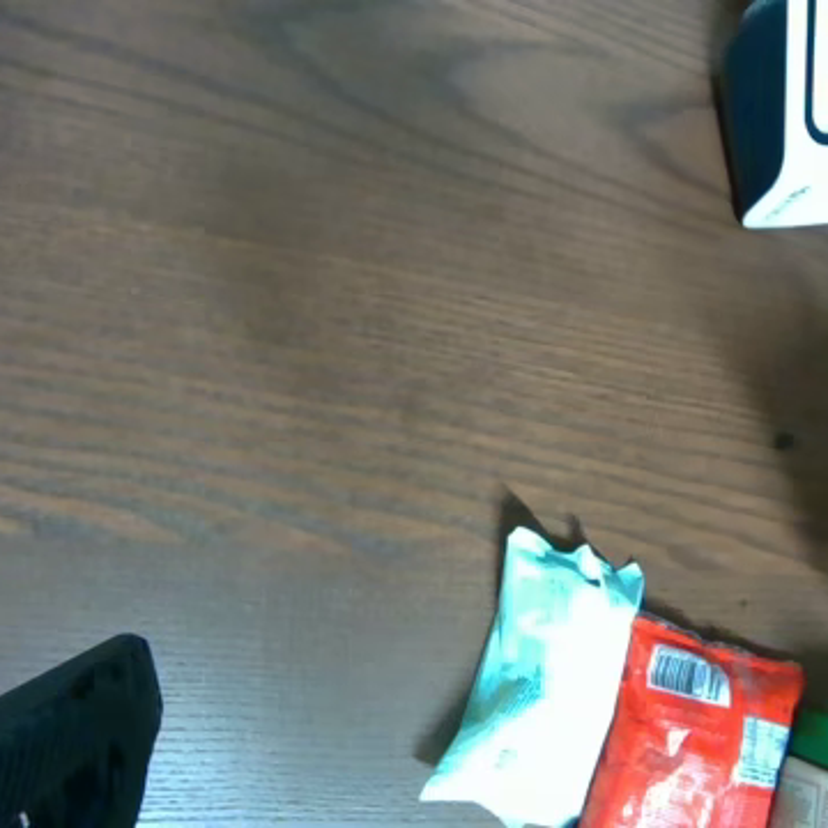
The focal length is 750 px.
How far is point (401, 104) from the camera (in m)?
0.387
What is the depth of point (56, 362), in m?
0.321
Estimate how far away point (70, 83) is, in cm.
33.8
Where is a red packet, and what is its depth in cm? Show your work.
Position in the image: (707, 700)
Edge pixels: (614, 721), (779, 765)
Size in the image = sqrt((779 - 614)^2 + (765 - 721)^2) = 171 px
True size: about 8.7 cm
Distance from the camera = focal length * true size / size in the image = 750 * 8.7 / 171 = 38.2 cm
